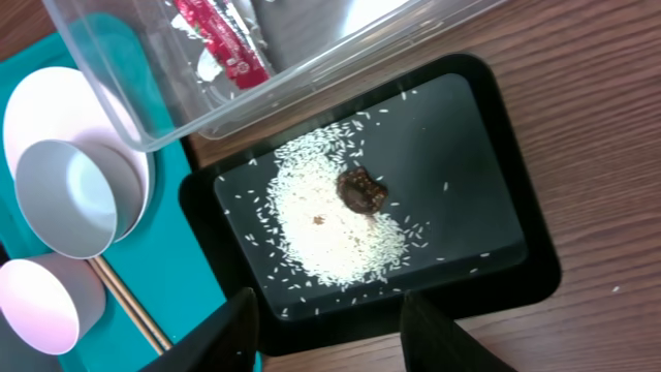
Question: What's the camera's distance to the spot at pixel [348, 293] (millimeters)? Number only.
Answer: 321

Question: which is nearer, the spot at pixel [171, 292] or the spot at pixel [219, 26]
Answer: spot at pixel [219, 26]

Question: Is the spot at pixel [482, 250] set back farther from the camera than the spot at pixel [101, 153]? True or false?
Answer: False.

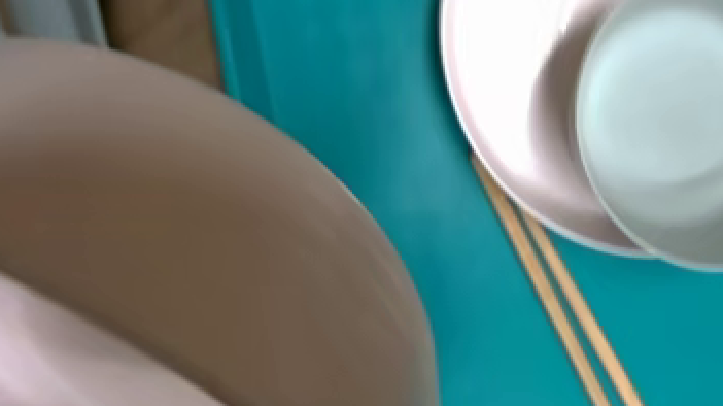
Question: What's the camera's distance to the spot at pixel [623, 44] (millimeters)? Number only.
Answer: 283

Question: Is the spot at pixel [616, 174] set back farther from the camera than the spot at pixel [287, 380]? True or false?
Answer: True.

